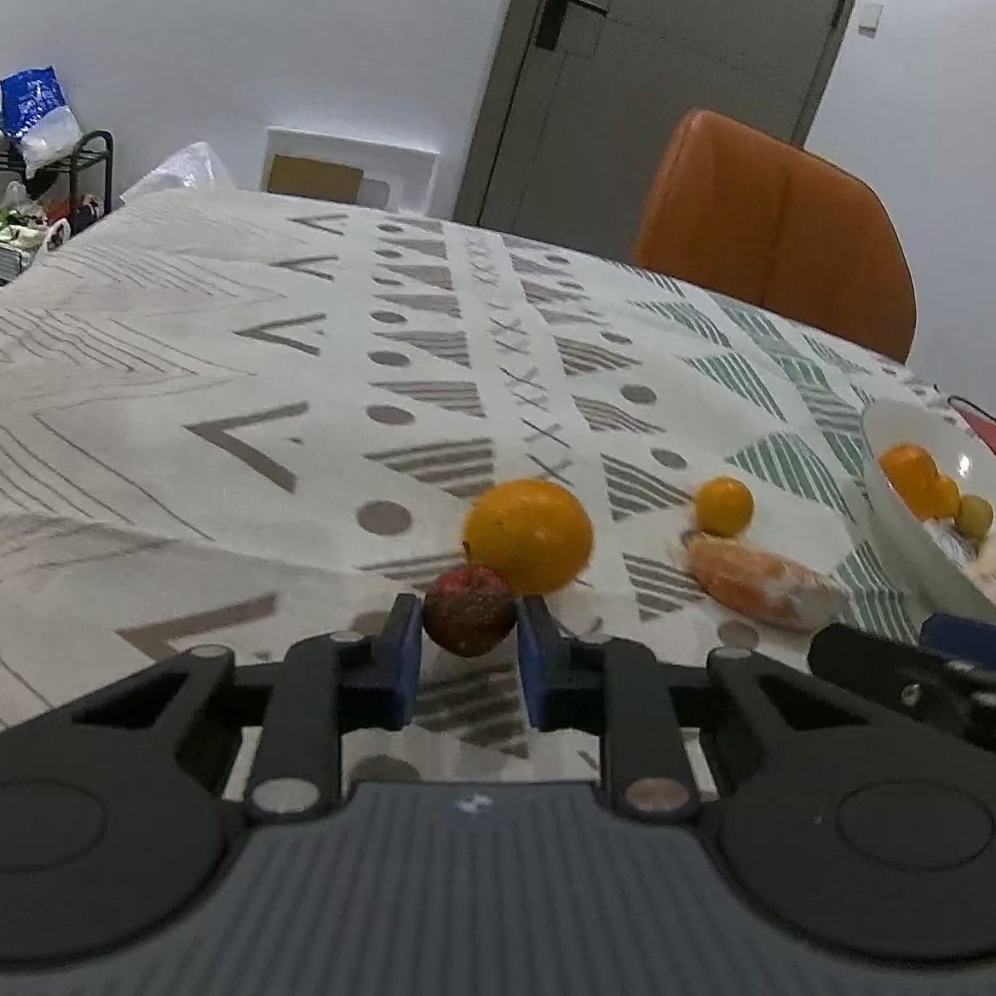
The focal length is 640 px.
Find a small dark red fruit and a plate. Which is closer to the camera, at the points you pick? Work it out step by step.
Small dark red fruit: pixel (468, 607), depth ~ 13.9 cm
Plate: pixel (964, 462), depth ~ 32.3 cm
Depths: 13.9 < 32.3
Answer: small dark red fruit
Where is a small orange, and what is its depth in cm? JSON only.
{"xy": [723, 503], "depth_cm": 23.7}
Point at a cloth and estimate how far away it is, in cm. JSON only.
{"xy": [235, 419], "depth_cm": 21.9}
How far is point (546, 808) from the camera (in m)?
0.057
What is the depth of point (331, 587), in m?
0.182
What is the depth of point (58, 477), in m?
0.179
